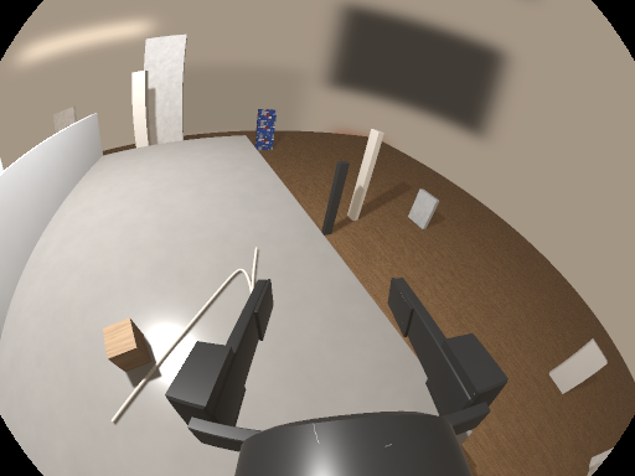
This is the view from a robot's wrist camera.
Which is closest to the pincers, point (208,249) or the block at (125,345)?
the block at (125,345)
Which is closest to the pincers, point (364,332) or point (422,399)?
point (364,332)
